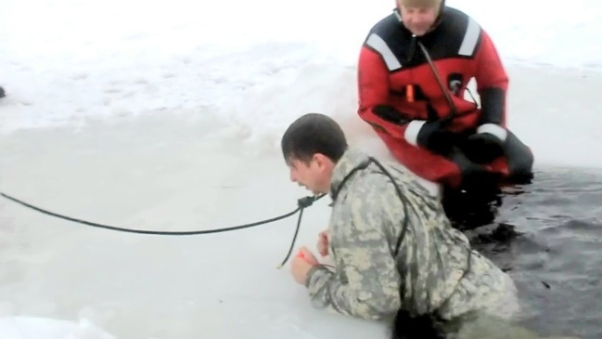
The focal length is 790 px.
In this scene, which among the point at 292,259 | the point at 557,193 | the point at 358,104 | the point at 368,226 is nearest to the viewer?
the point at 368,226

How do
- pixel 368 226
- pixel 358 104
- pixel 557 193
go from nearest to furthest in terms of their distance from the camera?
pixel 368 226 < pixel 557 193 < pixel 358 104

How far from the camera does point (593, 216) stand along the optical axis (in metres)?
3.27

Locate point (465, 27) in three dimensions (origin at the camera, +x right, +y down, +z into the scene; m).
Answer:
(0.75, -0.65, 3.60)

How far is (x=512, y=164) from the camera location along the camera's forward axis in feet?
11.9

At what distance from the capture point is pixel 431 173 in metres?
3.65

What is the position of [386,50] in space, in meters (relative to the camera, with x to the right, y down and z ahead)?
(0.39, -0.54, 3.63)

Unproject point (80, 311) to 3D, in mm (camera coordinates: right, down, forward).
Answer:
(-738, 475, 2668)

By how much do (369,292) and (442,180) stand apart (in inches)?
52.1

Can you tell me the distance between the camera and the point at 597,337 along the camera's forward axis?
7.92 feet

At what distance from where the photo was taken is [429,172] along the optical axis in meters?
3.66

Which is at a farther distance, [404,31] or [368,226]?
[404,31]

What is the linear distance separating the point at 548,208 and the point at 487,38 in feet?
2.79

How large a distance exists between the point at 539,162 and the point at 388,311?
1.78 meters

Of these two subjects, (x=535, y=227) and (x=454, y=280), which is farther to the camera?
(x=535, y=227)

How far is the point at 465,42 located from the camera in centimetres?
360

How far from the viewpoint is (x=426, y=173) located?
3.68 meters

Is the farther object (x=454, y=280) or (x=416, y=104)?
(x=416, y=104)

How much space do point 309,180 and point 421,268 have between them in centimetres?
44

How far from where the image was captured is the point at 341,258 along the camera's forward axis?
2438mm

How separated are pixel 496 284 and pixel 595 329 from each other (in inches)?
12.9

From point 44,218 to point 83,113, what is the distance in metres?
1.53

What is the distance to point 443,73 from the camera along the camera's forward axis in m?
3.64
